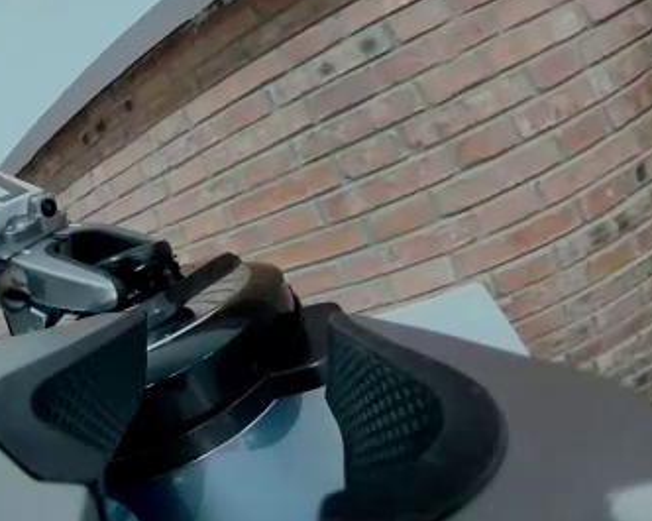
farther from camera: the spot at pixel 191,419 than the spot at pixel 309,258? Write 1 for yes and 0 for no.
0
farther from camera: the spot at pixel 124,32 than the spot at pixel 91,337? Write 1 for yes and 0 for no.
1
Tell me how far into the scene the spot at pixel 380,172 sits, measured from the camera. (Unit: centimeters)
The spot at pixel 380,172 lies at roughly 51.2 cm from the camera.
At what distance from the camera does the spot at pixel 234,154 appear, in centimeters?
The distance from the camera to the spot at pixel 234,154 is 53.4 cm.
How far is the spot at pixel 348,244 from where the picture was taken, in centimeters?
The spot at pixel 348,244 is at a depth of 56.4 cm.
